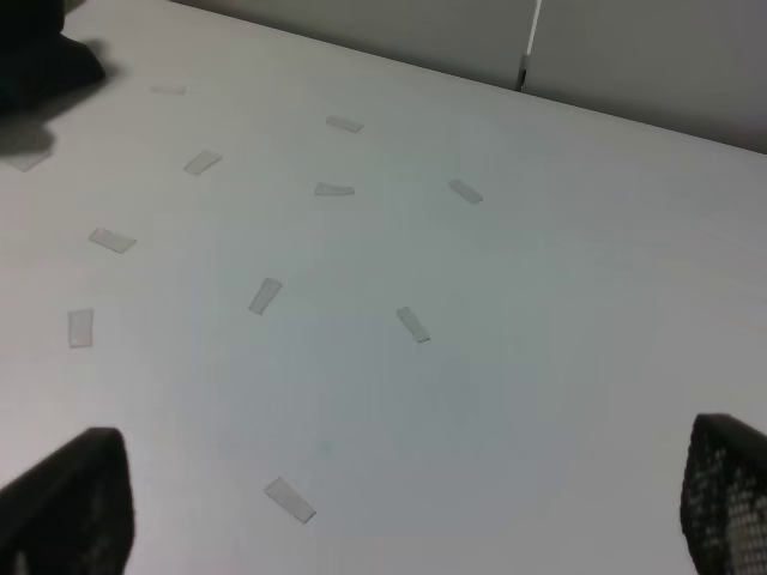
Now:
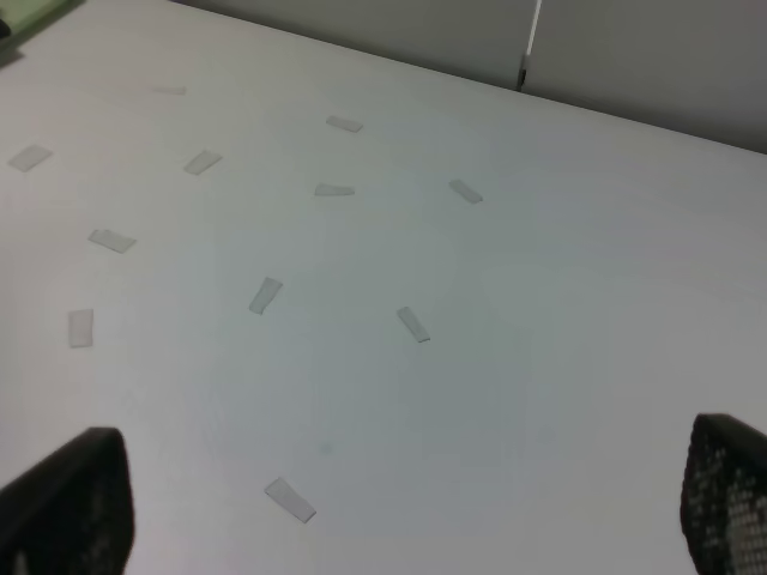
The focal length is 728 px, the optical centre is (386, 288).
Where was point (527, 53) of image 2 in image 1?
[527, 53]
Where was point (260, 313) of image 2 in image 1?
[260, 313]
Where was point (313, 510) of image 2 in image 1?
[312, 511]
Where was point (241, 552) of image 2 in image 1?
[240, 553]
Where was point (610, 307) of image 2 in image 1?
[611, 307]
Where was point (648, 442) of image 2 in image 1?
[649, 442]
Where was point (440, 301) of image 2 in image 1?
[440, 301]
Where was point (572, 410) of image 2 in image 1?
[572, 410]
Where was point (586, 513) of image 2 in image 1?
[586, 513]
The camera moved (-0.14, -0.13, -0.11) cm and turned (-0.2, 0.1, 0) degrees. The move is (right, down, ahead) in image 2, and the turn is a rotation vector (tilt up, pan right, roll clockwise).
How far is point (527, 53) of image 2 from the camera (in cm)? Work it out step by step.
Match in image 1: (527, 53)
Lens distortion: small
Corrected for the turn = (527, 53) rotated by (0.2, -0.1, 0) degrees = (526, 50)
Shift in y = 50 − 53 = -3 px, too small to triangulate
Depth by eye ≈ 67.2 cm
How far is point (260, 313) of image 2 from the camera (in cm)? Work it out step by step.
Match in image 1: (260, 313)
Lens distortion: small
Corrected for the turn = (260, 313) rotated by (0.2, -0.1, 0) degrees = (259, 310)
Shift in y = 310 − 313 = -3 px, too small to triangulate
Depth by eye ≈ 48.8 cm
